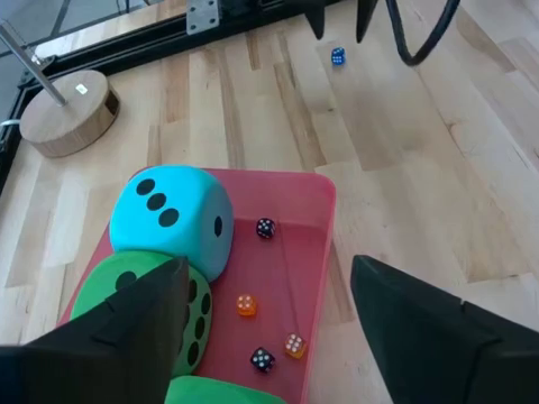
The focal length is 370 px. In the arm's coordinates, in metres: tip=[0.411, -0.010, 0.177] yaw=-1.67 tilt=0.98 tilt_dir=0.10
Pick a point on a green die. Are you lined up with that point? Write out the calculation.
Green die: pixel (204, 304)
Going straight down, the gripper lands at: (326, 376)
Offset right in the picture ≈ -0.086 m
Offset up in the picture ≈ 0.052 m
Picture right, in the arm's axes = (cos(yaw), sin(yaw)) = (cos(-1.67), sin(-1.67)) = (-0.099, -0.995)
Picture up, in the arm's axes = (-sin(yaw), cos(yaw)) = (0.995, -0.099)
Move = offset right × picture right + offset up × picture up = -0.086 × (-0.099, -0.995) + 0.052 × (0.995, -0.099) = (0.060, 0.080) m
New position = tip + move = (0.411, -0.010) + (0.060, 0.080) = (0.471, 0.070) m
Length of the move = √(0.060² + 0.080²) = 0.100 m
Lined up (within 0.02 m)? 0.100 ≥ 0.02, so no
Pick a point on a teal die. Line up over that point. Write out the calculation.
Teal die: pixel (171, 219)
Going straight down, the gripper lands at: (326, 376)
Offset right in the picture ≈ -0.095 m
Offset up in the picture ≈ 0.101 m
Picture right, in the arm's axes = (cos(yaw), sin(yaw)) = (cos(-1.67), sin(-1.67)) = (-0.099, -0.995)
Picture up, in the arm's axes = (-sin(yaw), cos(yaw)) = (0.995, -0.099)
Move = offset right × picture right + offset up × picture up = -0.095 × (-0.099, -0.995) + 0.101 × (0.995, -0.099) = (0.110, 0.085) m
New position = tip + move = (0.411, -0.010) + (0.110, 0.085) = (0.521, 0.075) m
Length of the move = √(0.110² + 0.085²) = 0.139 m
Lined up before the move (within 0.02 m)? 0.139 ≥ 0.02, so no
